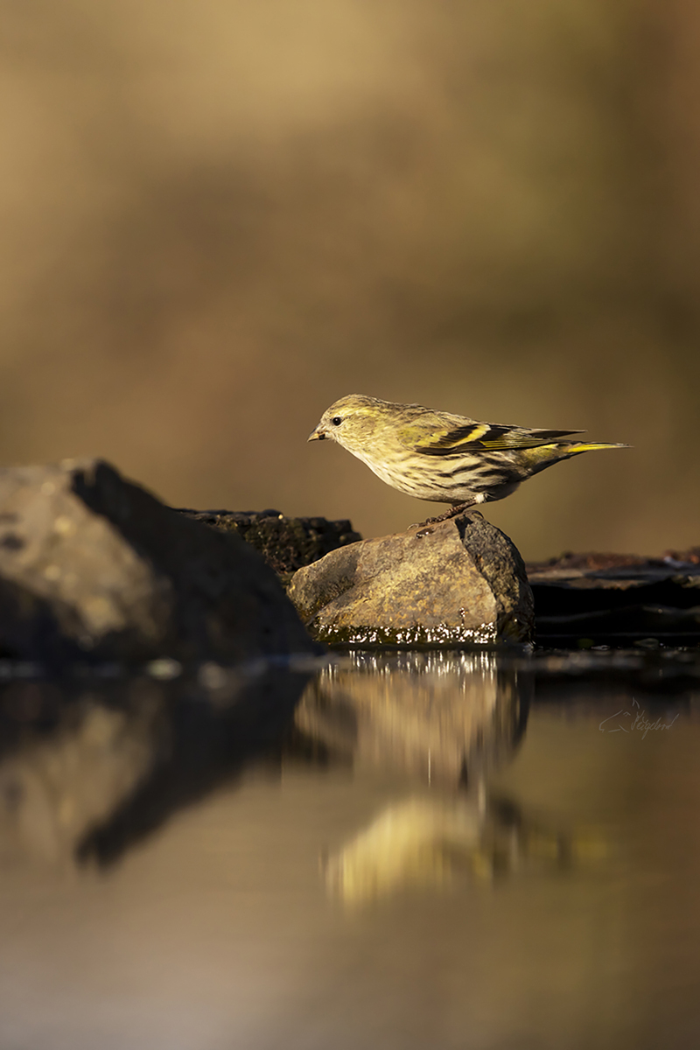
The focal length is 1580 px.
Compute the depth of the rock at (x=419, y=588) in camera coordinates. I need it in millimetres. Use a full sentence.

The picture puts the rock at (x=419, y=588) at a depth of 585 millimetres.

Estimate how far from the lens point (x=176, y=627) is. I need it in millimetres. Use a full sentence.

Point (x=176, y=627) has a depth from the camera of 484 millimetres.

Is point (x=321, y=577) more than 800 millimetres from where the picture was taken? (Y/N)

N.

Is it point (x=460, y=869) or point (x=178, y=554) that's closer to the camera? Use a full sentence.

Looking at point (x=460, y=869) and point (x=178, y=554), what sits nearer the lens is point (x=460, y=869).

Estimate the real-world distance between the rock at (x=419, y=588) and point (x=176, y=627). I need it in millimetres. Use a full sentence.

The vector from the rock at (x=419, y=588) to point (x=176, y=627) has a length of 129 millimetres.

